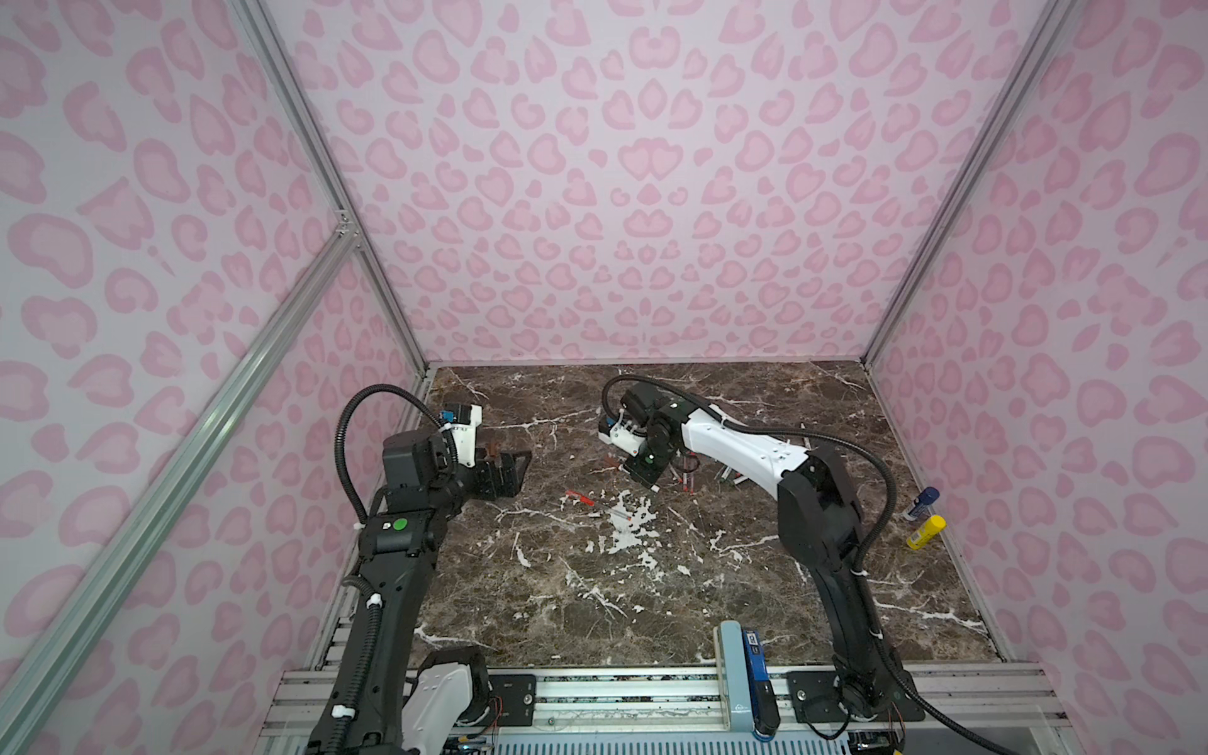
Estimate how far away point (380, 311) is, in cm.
109.4
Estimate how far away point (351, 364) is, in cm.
98.8
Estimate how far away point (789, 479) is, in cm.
55.4
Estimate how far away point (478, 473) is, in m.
0.681
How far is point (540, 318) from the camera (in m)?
1.167
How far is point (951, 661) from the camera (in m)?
0.790
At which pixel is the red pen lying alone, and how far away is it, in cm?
(570, 492), 98.7 cm
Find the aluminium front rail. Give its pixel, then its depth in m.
(569, 698), 0.760 m
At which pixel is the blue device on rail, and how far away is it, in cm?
(759, 685), 72.6 cm
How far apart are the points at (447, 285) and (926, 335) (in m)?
1.099
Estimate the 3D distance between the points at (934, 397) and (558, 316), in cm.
88.1
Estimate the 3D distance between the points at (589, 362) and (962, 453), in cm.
85.8
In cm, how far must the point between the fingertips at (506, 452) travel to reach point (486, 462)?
11.2
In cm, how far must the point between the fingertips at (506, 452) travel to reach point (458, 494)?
14.4
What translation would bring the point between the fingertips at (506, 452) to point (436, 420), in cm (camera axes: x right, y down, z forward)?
-6.7, -5.8, -12.7
